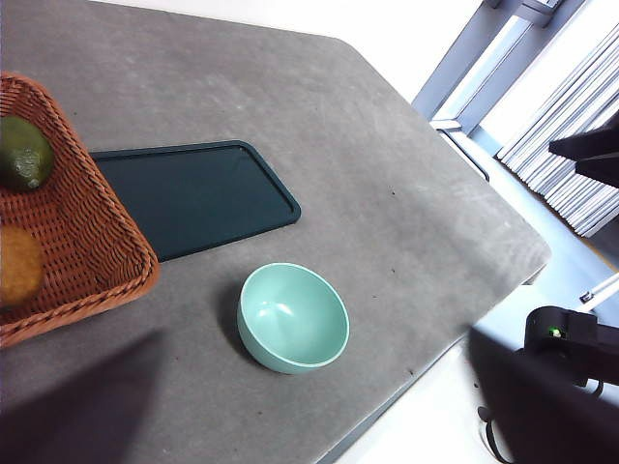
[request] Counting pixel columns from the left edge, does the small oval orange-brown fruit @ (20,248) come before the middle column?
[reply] yes
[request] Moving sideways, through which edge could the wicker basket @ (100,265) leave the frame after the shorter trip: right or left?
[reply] left
